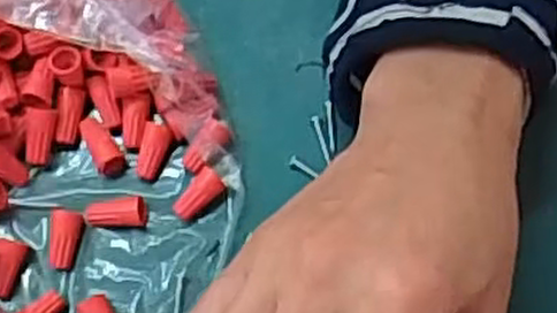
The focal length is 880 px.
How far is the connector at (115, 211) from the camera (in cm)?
34.3
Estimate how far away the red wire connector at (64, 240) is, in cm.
34.2
